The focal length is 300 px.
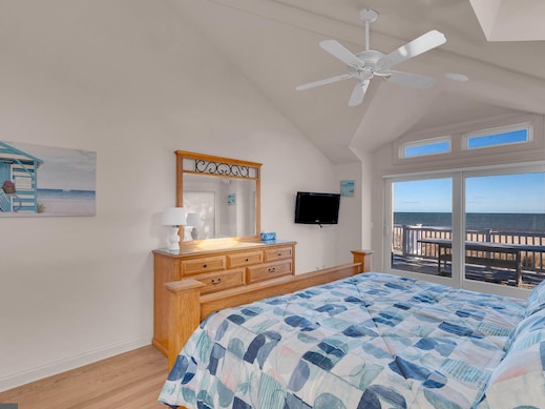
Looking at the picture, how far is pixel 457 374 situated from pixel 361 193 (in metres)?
4.00

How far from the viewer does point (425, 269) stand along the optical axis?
4705 mm

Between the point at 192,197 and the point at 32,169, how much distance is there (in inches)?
57.7

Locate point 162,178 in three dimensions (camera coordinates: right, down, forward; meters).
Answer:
(-1.19, -0.29, 3.30)

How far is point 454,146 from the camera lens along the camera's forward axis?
4.28m

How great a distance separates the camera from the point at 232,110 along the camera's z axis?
13.0 feet

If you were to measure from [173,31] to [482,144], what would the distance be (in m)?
4.18

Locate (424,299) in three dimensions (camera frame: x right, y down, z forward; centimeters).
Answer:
(109, 67, 212)

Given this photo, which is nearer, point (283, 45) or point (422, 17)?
point (422, 17)

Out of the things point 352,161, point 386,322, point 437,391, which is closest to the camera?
point 437,391

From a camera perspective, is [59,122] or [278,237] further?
[278,237]

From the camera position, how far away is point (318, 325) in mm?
1607

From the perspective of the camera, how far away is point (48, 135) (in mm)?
2618

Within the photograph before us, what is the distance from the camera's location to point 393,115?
410 centimetres

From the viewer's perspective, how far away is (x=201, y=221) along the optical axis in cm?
358

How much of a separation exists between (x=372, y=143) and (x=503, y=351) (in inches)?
154

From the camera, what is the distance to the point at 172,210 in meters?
3.08

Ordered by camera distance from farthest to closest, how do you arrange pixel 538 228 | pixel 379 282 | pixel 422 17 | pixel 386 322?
pixel 538 228 > pixel 379 282 > pixel 422 17 > pixel 386 322

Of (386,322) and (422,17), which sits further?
(422,17)

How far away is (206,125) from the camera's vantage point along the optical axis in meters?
3.67

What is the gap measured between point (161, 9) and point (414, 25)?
2609mm

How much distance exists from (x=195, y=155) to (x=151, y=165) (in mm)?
513

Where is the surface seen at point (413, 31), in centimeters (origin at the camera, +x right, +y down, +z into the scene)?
(110, -136, 232)
